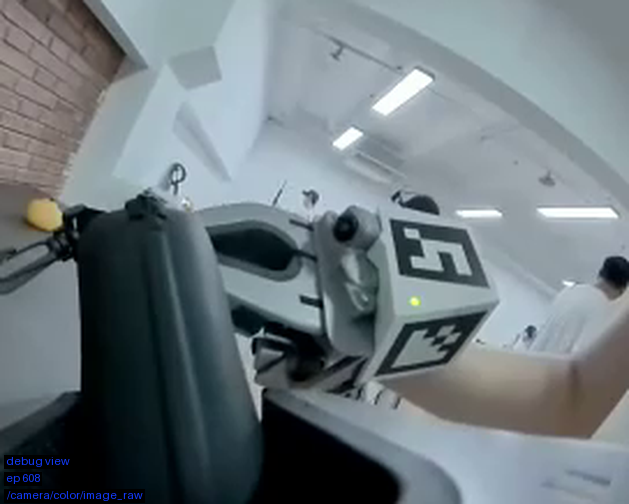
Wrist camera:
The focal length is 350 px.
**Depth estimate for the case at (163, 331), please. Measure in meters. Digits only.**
0.094

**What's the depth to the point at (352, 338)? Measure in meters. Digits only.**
0.200

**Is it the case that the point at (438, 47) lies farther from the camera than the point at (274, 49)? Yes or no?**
no

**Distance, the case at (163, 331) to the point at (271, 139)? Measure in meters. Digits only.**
6.089

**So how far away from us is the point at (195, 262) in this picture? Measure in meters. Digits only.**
0.106

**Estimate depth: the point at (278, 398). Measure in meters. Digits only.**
0.105

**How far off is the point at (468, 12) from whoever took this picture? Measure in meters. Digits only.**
1.567

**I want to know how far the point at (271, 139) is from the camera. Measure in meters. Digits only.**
5.831

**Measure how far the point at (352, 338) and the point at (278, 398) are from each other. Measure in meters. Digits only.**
0.100

